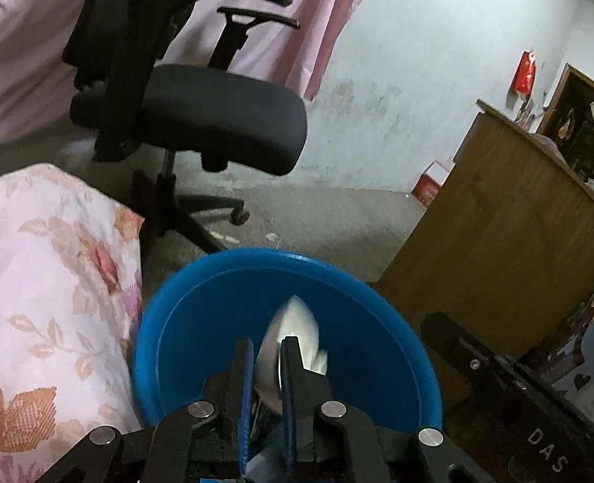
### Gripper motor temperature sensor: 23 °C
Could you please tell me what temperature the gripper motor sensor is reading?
The gripper motor temperature sensor is reading 23 °C.

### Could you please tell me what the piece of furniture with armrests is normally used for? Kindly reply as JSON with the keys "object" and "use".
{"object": "office chair", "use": "sitting on, usually while working at a desk"}

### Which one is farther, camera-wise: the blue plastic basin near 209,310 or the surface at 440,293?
surface at 440,293

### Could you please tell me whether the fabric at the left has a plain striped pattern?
No, its pattern is floral.

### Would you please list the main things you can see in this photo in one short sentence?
I can see an office chair, a round tub with a pale object in it, floral fabric, a brown wooden piece of furniture, a pink curtain-like cloth and part of a gripper.

